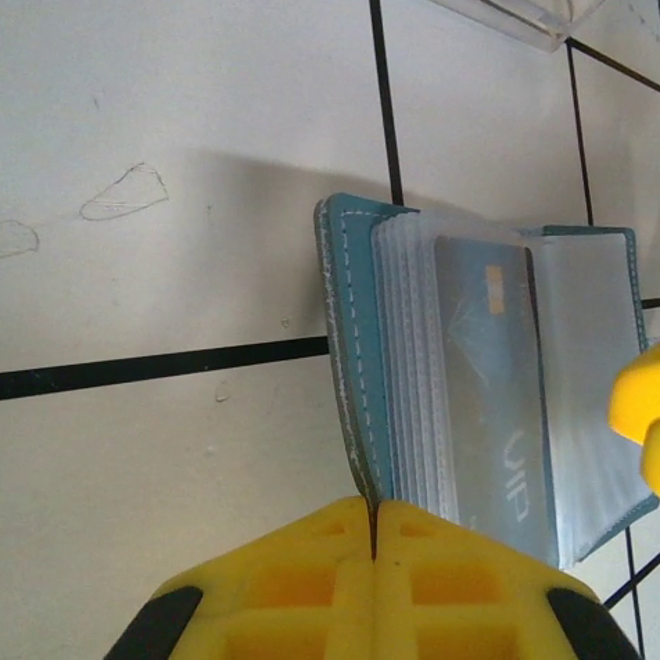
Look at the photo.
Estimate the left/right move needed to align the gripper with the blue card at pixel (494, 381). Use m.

Right by 0.027 m.

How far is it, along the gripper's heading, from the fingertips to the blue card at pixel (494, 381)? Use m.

0.031 m.

